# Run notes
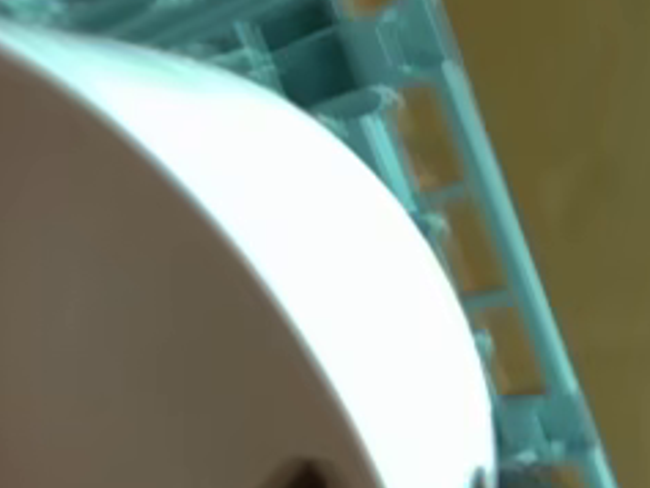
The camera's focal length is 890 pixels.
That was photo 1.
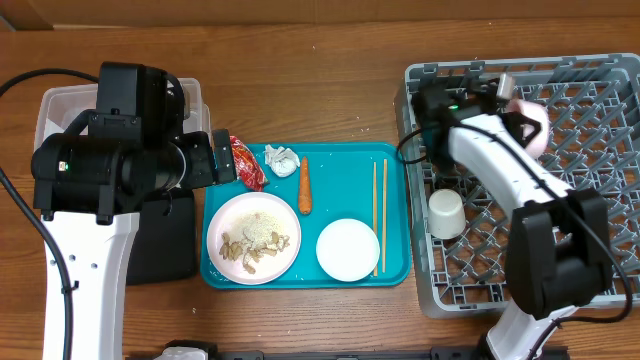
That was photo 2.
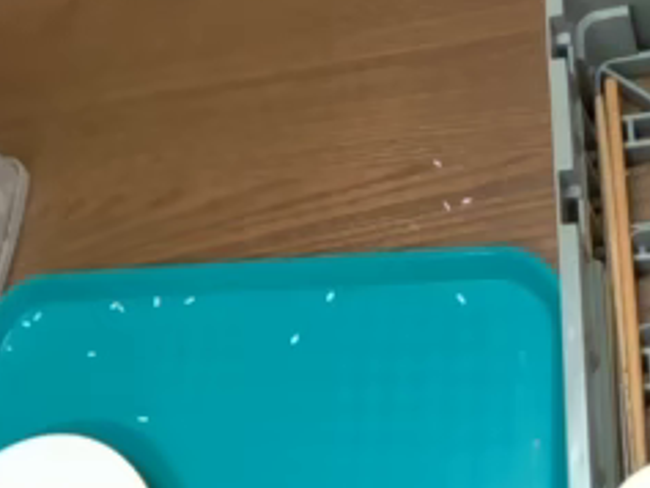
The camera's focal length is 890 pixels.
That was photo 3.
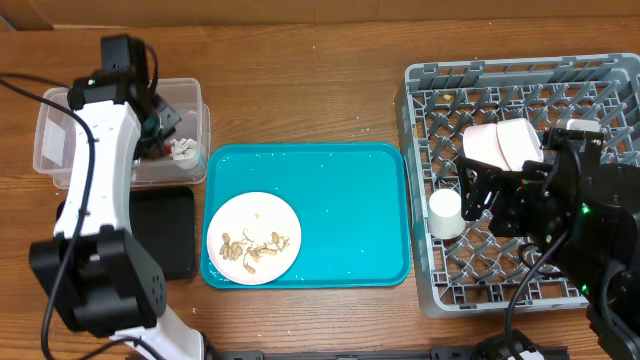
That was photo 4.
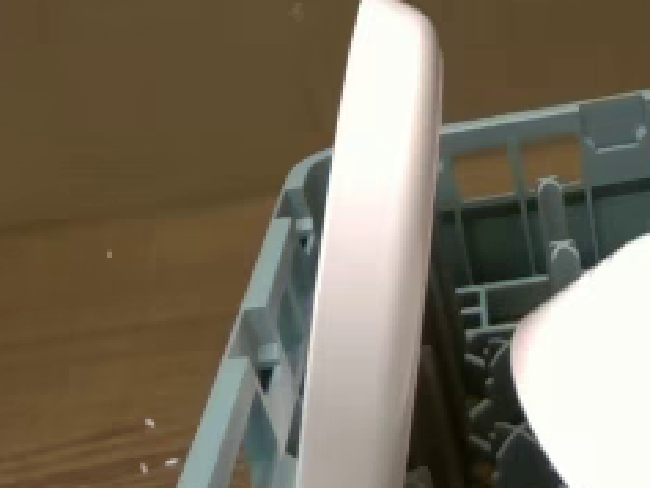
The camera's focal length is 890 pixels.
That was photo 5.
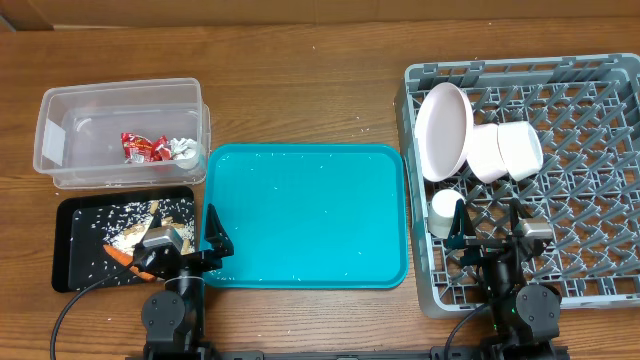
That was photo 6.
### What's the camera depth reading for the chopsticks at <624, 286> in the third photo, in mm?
437mm

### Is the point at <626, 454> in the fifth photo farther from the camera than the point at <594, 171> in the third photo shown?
no

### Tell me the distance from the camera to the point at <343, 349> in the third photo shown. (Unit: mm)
535mm

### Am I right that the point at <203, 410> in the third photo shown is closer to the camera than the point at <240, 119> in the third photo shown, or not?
yes

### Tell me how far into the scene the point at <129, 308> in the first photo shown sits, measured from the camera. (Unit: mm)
124mm

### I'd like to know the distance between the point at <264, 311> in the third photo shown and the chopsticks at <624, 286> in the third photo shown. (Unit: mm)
229mm

